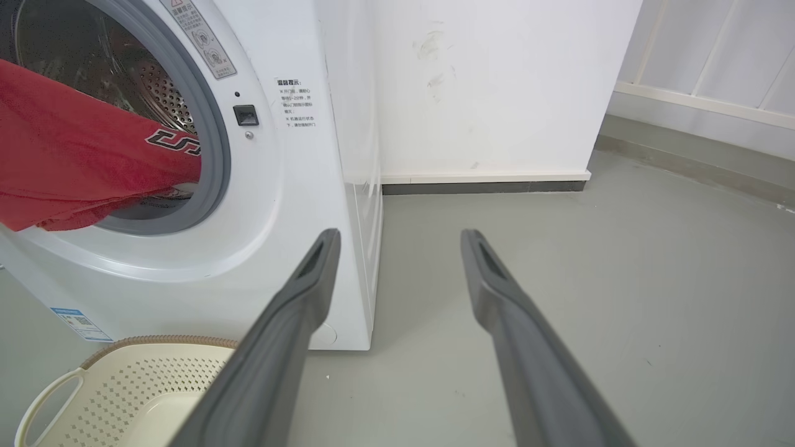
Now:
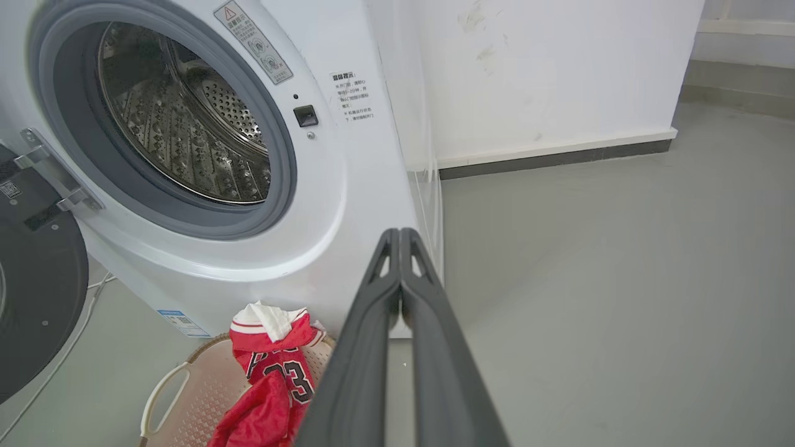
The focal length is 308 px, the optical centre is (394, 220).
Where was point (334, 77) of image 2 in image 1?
[279, 82]
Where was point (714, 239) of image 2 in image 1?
[613, 271]
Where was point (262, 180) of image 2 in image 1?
[191, 175]
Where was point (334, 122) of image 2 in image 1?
[275, 126]
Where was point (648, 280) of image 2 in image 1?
[556, 303]
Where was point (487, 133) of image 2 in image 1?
[430, 155]
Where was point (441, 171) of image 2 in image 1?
[384, 186]
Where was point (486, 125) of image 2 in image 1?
[429, 148]
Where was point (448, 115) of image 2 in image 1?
[396, 134]
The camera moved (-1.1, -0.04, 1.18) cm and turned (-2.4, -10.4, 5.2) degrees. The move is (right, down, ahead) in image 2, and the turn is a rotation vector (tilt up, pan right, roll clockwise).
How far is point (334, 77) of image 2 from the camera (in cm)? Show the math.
Same point in image 1: (279, 82)
Lens distortion: small
Corrected for the turn = (279, 82) rotated by (2.4, 10.4, -5.2) degrees = (326, 82)
Parallax in x = 326 - 334 = -8 px, too small to triangulate
Depth ≈ 29.5 cm
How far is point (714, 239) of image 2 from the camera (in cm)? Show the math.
Same point in image 1: (613, 271)
Lens distortion: too large to triangulate
Depth ≈ 63.6 cm
